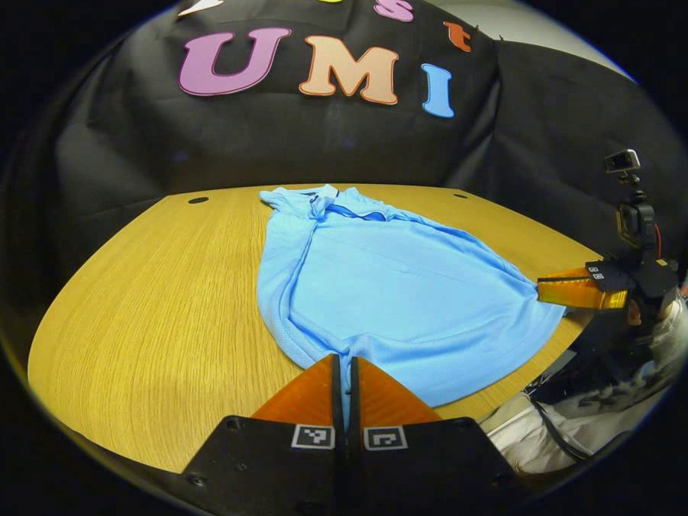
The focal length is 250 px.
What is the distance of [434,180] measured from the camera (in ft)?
2.752

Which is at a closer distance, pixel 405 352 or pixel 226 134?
pixel 405 352

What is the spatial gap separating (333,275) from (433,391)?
0.542 ft

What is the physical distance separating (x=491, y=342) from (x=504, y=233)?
371 millimetres

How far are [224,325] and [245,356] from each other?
0.041m

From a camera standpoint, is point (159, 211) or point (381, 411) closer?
point (381, 411)

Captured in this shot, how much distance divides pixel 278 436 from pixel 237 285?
198mm

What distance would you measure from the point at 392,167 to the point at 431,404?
31.29 inches

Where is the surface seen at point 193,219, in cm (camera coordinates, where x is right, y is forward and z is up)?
(-28.9, 40.1, 8.6)

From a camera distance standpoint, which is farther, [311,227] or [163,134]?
[163,134]

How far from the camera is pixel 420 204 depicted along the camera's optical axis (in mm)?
570

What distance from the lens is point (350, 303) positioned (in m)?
0.221

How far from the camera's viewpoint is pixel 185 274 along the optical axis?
24.1 cm

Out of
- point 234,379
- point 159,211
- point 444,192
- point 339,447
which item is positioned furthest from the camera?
point 444,192

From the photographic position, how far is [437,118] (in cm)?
70.1

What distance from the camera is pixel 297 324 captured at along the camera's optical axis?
0.187 m

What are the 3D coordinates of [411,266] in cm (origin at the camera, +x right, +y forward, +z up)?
(8.0, 28.3, -1.2)

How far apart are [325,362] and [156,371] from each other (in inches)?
5.18

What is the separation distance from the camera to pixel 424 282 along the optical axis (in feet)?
0.840

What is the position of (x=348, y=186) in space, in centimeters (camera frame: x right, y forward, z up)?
(1.3, 69.5, 24.0)

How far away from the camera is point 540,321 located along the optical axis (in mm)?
185

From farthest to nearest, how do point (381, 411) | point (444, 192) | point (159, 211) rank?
point (444, 192) > point (159, 211) > point (381, 411)

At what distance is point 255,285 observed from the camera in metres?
0.236
